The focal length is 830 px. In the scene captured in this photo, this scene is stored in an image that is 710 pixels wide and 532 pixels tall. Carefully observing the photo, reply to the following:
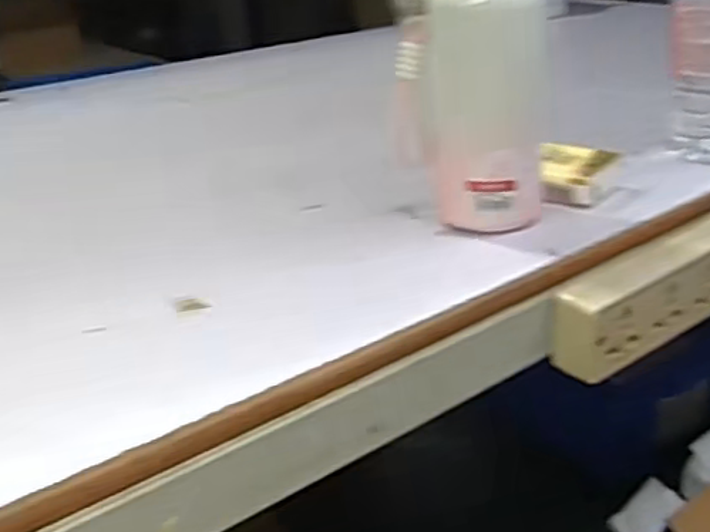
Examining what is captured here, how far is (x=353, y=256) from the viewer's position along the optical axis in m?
0.517

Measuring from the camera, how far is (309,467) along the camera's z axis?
1.293ft

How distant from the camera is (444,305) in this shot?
1.442 ft

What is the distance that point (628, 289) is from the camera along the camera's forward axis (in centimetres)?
47.1

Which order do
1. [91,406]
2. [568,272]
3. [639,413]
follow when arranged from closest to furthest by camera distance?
[91,406] → [568,272] → [639,413]

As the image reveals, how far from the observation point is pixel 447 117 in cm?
51.3

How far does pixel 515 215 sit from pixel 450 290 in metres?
0.090

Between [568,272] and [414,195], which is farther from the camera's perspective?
[414,195]

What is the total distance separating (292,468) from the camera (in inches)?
15.37

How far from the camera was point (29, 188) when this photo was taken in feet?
2.899

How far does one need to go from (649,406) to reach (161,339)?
27.34 inches

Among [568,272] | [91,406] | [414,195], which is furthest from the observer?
[414,195]

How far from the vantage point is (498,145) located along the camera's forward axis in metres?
0.508

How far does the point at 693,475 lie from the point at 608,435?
0.348 feet

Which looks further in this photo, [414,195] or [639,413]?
[639,413]

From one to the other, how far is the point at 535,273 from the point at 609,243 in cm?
6.5

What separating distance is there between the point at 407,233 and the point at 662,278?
0.161m

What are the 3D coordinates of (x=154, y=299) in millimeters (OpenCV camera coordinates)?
(-112, 18, 482)

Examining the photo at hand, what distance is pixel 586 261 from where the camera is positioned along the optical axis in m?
0.497

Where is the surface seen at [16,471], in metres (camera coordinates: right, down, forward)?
(-0.133, 0.081, 0.345)

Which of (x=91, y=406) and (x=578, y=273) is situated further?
(x=578, y=273)

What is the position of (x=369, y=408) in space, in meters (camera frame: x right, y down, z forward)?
(0.009, 0.070, 0.418)

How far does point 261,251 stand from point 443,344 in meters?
0.155
